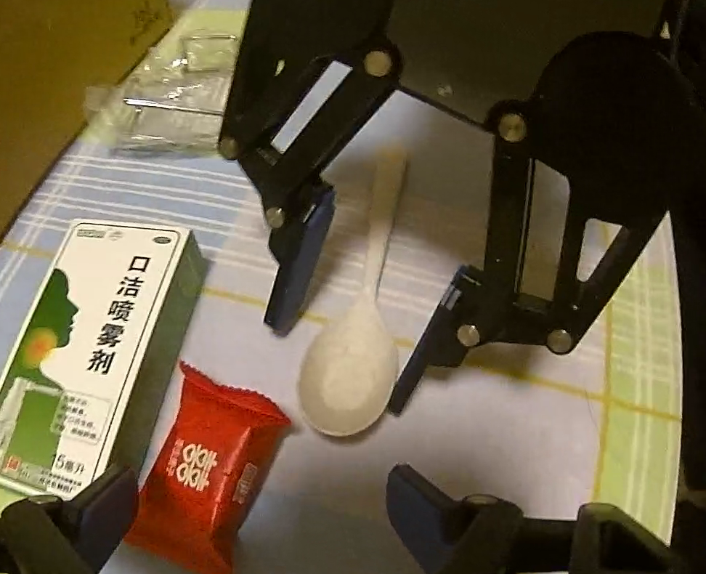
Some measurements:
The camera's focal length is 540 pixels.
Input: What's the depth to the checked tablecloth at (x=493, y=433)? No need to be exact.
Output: 0.19 m
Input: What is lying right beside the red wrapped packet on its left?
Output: A white and green box with Chinese writing is next to the red packet.
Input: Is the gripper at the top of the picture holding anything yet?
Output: No, its jaws are open.
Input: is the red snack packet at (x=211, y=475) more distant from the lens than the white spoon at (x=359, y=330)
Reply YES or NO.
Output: NO
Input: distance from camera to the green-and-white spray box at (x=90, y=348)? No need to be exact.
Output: 0.17 m
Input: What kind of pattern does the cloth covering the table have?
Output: It has a plaid pattern of crossing lines in white and yellow over pale blue and green areas.
